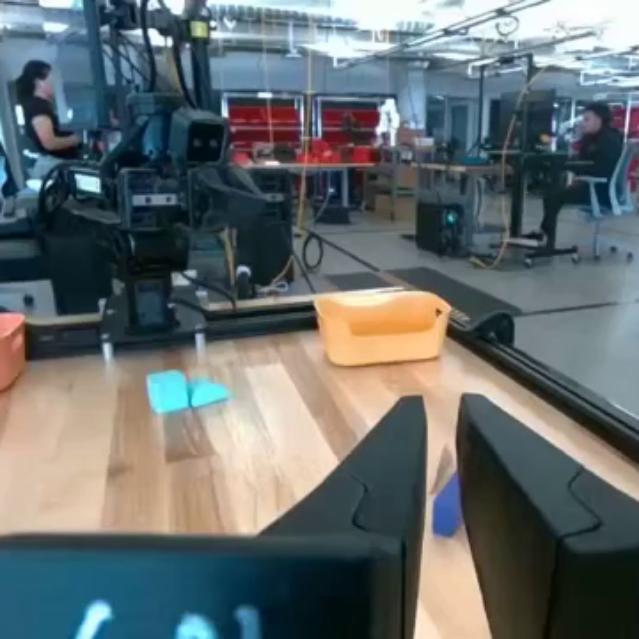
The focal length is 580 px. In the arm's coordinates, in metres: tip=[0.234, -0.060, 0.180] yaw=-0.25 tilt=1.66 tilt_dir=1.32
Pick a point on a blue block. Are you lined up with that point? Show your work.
Blue block: at (444, 508)
Going straight down, the gripper lands: below the picture
Gap right in the picture ~ 0.024 m
Gap up in the picture ~ 0.237 m
Picture right, in the arm's axes = (cos(yaw), sin(yaw)) = (cos(-0.25), sin(-0.25)) = (0.969, -0.247)
Picture up, in the arm's axes = (-sin(yaw), cos(yaw)) = (0.247, 0.969)
Move = gap right * picture right + gap up * picture up = 0.024 * (0.969, -0.247) + 0.237 * (0.247, 0.969) = (0.082, 0.224) m
Goal = tip + move = (0.234, -0.060) + (0.082, 0.224) = (0.316, 0.164) m
Distance to move = sqrt(0.082**2 + 0.224**2) = 0.239 m
Lined up (within 0.02 m)? 0.239 >= 0.02, so no
